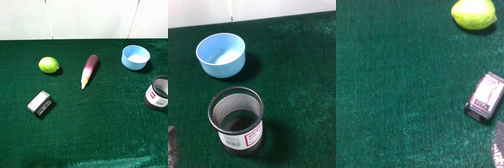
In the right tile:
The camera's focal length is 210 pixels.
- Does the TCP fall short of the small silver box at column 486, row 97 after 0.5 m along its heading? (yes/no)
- No.
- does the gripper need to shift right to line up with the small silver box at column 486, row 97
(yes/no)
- Yes.
